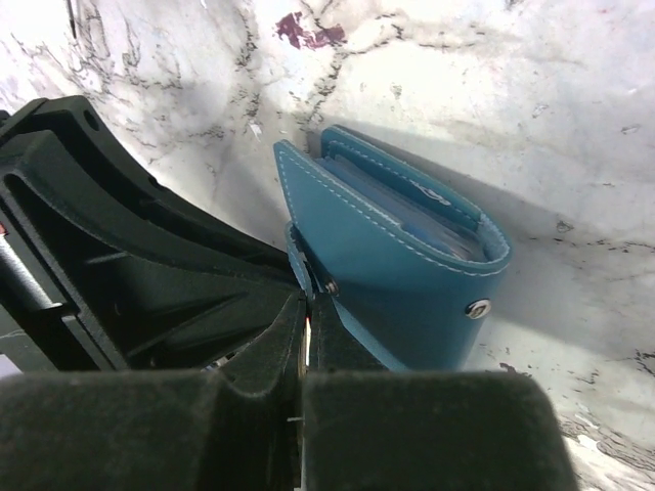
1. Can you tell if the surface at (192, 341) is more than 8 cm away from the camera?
yes
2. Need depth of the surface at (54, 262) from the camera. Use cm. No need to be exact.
12
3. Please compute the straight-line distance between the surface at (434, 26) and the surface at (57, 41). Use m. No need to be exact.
0.24
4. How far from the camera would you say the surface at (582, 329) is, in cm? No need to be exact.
11
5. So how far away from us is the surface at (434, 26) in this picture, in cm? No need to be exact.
9
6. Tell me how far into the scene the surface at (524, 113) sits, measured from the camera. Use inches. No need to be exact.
3
